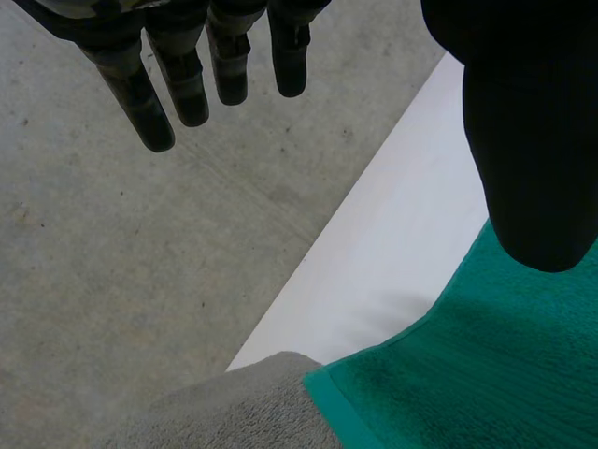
As for point (461, 163) and point (21, 253), the farther away is point (21, 253).
As for point (126, 231) and point (437, 75), the farther away is point (437, 75).
The Euclidean distance from point (461, 163) to point (126, 231) measures 509 mm.
The camera is separated from point (142, 349) by 603 mm.
The estimated depth of point (143, 296) from the camera is 605 mm.
